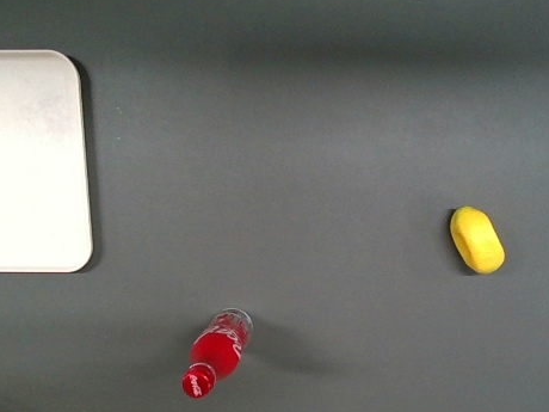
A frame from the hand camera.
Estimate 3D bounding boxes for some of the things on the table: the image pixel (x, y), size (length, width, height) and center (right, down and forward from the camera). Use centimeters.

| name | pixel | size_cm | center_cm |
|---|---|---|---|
| red soda bottle | [215, 354] | [4.9, 4.0, 18.9] | [-5.8, 15.2, 50.2] |
| yellow toy | [475, 238] | [8.0, 4.4, 5.4] | [24.0, 3.9, 54.2] |

